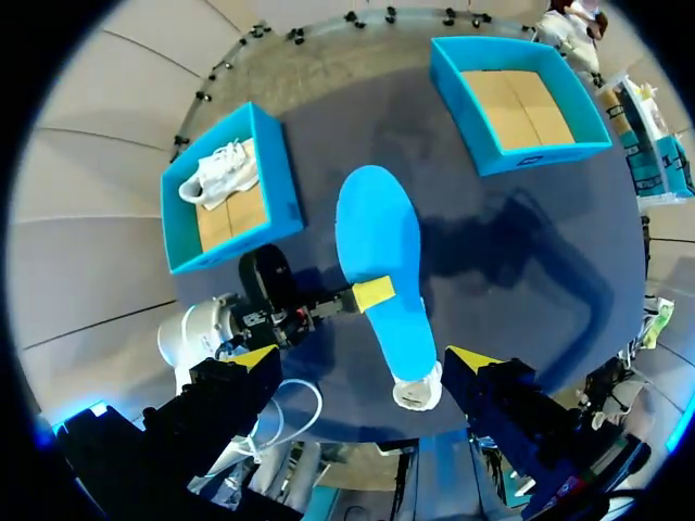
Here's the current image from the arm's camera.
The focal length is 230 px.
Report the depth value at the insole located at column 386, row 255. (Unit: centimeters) About 22.9 cm.
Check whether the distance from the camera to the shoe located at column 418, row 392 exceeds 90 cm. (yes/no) No.
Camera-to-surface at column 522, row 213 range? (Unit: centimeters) About 41.2 cm.
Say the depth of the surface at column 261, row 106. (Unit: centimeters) About 129.0 cm.
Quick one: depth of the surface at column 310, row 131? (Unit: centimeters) About 48.0 cm.
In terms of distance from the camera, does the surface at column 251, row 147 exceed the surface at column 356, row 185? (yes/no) Yes.
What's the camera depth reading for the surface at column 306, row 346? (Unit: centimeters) About 54.4 cm.
